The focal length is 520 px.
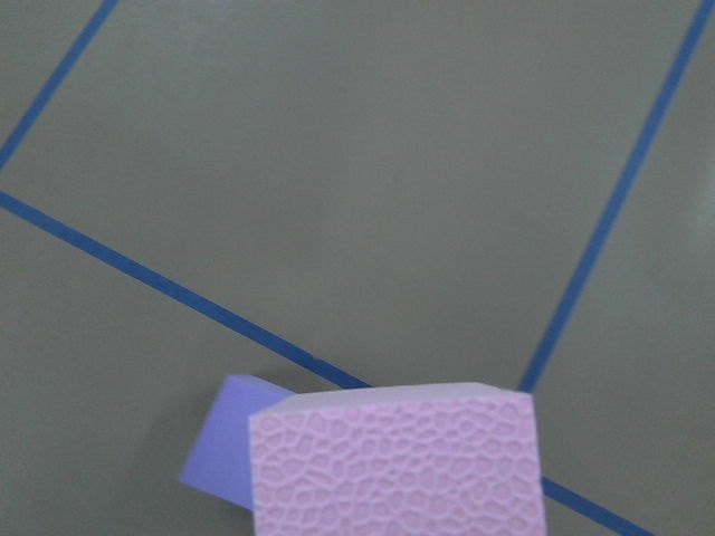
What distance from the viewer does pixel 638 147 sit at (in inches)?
14.15

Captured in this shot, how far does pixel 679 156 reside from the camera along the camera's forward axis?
14.10 inches

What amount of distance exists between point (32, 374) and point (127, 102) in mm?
197

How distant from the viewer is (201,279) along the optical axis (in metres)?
0.348

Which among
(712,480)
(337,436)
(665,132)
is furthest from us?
(665,132)

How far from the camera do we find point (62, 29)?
377mm

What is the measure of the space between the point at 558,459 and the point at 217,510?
0.218 meters

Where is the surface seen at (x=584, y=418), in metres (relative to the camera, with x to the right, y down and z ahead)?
(0.146, 0.095, 0.332)

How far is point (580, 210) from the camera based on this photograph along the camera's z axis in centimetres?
35.3

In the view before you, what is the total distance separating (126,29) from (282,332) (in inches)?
9.82

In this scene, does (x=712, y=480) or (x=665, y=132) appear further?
(x=665, y=132)

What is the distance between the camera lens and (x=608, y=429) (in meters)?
0.331

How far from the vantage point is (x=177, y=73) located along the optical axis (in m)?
0.372

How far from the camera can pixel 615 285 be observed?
0.345 m

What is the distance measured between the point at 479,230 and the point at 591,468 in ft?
0.550

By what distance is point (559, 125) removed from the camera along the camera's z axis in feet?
1.190

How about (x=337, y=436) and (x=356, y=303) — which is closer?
(x=337, y=436)

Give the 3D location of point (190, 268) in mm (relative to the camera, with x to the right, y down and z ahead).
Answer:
(-112, -1, 349)

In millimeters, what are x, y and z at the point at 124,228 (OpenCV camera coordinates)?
(-159, -29, 354)

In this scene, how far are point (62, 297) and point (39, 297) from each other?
0.050 feet

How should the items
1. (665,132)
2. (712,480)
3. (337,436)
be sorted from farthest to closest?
1. (665,132)
2. (712,480)
3. (337,436)

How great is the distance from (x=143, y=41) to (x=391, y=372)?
11.62 inches
